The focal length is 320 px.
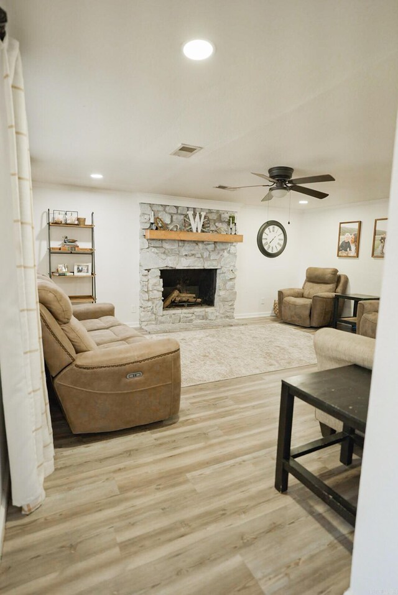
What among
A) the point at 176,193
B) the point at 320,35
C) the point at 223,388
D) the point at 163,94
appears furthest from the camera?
the point at 176,193

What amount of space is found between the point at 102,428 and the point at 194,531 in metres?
0.98

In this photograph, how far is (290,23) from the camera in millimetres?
1491

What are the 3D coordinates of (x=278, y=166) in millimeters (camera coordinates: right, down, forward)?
(934, -1539, 3770)

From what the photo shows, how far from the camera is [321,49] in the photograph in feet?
5.46

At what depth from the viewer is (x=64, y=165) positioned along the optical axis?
3939 mm

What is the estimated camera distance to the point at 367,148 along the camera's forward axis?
310 cm

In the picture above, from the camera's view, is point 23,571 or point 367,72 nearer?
point 23,571

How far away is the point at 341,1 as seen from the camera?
4.46ft

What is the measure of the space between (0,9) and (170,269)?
4.83 m

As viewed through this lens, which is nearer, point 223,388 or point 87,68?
point 87,68

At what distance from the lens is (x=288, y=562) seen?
1.34 metres

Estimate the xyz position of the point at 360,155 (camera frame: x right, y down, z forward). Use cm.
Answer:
(168, -148, 334)

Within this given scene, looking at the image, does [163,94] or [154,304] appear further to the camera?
[154,304]

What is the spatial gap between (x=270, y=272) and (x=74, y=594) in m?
6.47

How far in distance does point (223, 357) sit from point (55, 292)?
2493 mm

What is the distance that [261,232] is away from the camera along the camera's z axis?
639cm

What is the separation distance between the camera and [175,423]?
2475mm

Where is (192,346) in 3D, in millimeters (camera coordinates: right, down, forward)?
(-93, 698, 4543)

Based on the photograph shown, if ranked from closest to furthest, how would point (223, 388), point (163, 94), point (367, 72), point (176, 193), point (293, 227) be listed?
point (367, 72)
point (163, 94)
point (223, 388)
point (176, 193)
point (293, 227)

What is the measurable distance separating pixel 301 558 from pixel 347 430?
806 mm

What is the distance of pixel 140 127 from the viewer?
2748 millimetres

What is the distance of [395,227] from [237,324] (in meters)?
5.26
